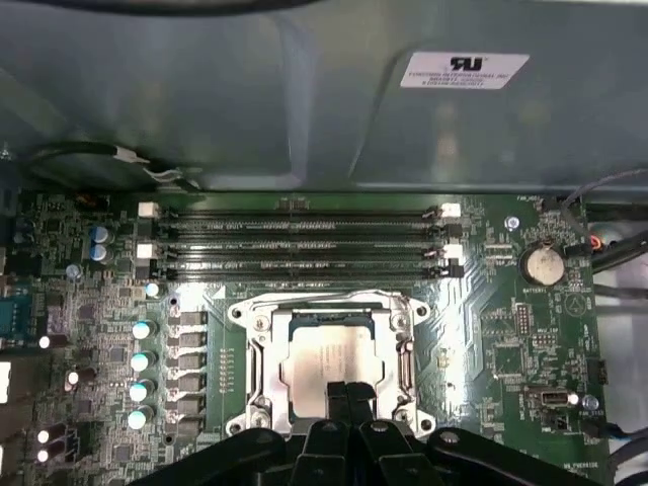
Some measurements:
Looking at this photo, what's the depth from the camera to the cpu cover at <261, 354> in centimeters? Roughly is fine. around 20 cm
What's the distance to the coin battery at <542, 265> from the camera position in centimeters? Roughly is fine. around 21 cm
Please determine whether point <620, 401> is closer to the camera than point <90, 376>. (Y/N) N
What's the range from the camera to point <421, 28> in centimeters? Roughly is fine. around 9 cm
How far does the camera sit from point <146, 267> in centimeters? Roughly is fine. around 18 cm
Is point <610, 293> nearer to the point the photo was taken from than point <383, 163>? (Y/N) N
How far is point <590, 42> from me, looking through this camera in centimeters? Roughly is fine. around 10 cm
